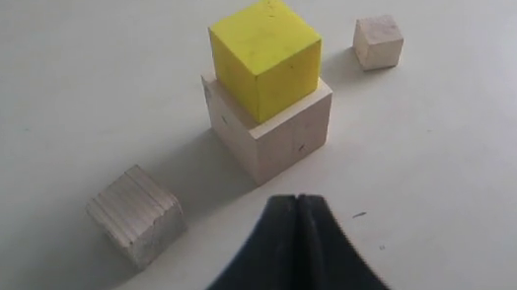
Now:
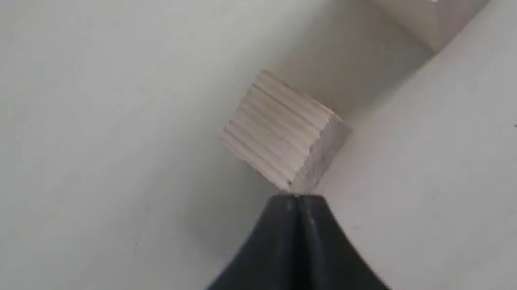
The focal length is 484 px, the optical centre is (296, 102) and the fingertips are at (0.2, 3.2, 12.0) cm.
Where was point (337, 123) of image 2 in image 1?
[179, 213]
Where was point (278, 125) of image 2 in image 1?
[134, 202]
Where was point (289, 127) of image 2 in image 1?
[142, 204]
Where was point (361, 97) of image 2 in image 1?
[201, 206]
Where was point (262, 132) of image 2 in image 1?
[121, 204]
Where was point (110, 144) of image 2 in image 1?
out of view
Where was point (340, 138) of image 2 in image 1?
[177, 231]
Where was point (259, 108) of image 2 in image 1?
[124, 189]
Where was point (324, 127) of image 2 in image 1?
[168, 209]
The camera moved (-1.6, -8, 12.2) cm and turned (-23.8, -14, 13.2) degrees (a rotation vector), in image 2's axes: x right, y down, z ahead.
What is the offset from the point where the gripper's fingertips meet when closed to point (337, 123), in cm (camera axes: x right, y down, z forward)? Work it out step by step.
Match in image 1: (179, 213)
Lens distortion: small
Without the rotation = (179, 213) rotated by (23.8, 14, -13.2) degrees = (305, 19)
Parallax in y = 19 - 123 = -104 px
Pixels from centre = 19 - 102 = -83 px
Depth = (focal length * move down - pixels from centre * move ahead) / parallax = (484 * (-8) - (-83) * 12.2) / (-104) = (-3872 - (-1012.6)) / (-104) = -2859.4 / (-104) = 27.5 cm
Right of the camera = (x - centre x) * depth / focal length = (337 - 296) * 27.5 / 484 = 2.3 cm
Down from the camera = (y - centre y) * depth / focal length = (123 - 102) * 27.5 / 484 = 1.2 cm
From the fingertips = (right, down, depth) - fingertips = (2.3, 1.2, 27.5) - (0.2, 3.2, 12.0) = (2.1, -2.0, 15.5) cm
Between the fingers? no
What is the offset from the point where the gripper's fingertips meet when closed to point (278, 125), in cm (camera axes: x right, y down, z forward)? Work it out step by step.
Match in image 1: (134, 202)
Lens distortion: small
Without the rotation = (134, 202) rotated by (23.8, 14, -13.2) degrees = (262, 18)
Parallax in y = 18 - 125 = -107 px
Pixels from centre = 18 - 102 = -84 px
Depth = (focal length * move down - pixels from centre * move ahead) / parallax = (484 * (-8) - (-84) * 12.2) / (-107) = (-3872 - (-1024.8)) / (-107) = -2847.2 / (-107) = 26.6 cm
Right of the camera = (x - centre x) * depth / focal length = (278 - 296) * 26.6 / 484 = -1.0 cm
Down from the camera = (y - centre y) * depth / focal length = (125 - 102) * 26.6 / 484 = 1.3 cm
From the fingertips = (right, down, depth) - fingertips = (-1.0, 1.3, 26.6) - (0.2, 3.2, 12.0) = (-1.2, -1.9, 14.6) cm
Between the fingers? no
